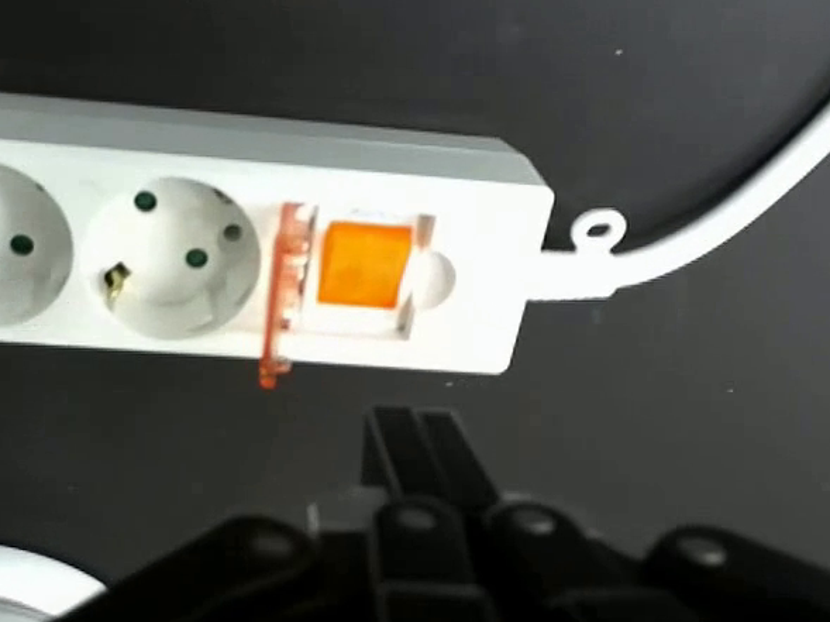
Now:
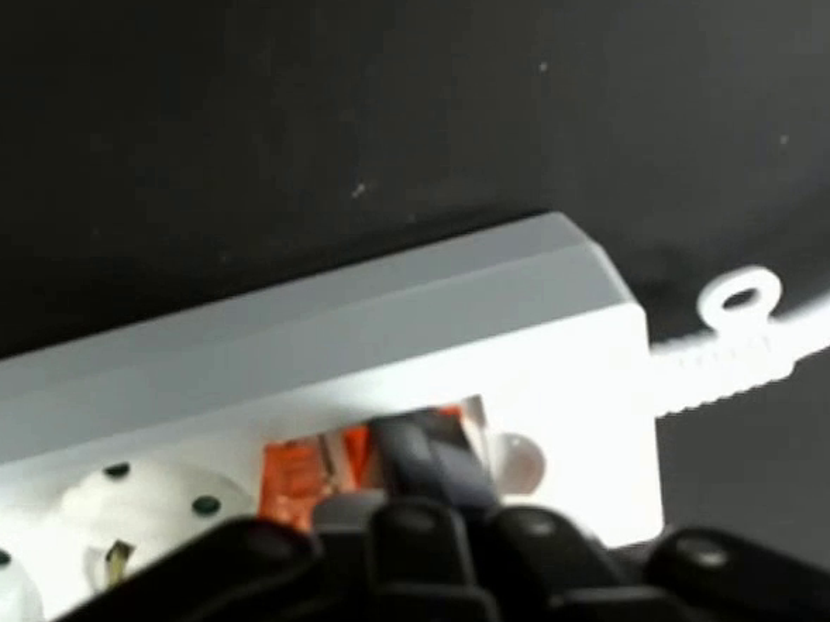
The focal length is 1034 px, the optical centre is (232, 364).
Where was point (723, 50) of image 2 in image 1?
out of view
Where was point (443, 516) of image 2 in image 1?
on the gripper
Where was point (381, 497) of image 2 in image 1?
on the gripper
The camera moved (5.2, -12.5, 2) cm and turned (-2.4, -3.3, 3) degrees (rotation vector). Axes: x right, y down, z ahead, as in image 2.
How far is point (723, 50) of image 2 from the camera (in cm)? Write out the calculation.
In image 1: out of view, so can't triangulate
Depth by eye ≈ 17.5 cm
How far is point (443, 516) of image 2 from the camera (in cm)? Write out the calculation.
In image 1: it moves with the camera, so can't triangulate
Depth by eye ≈ 12.8 cm
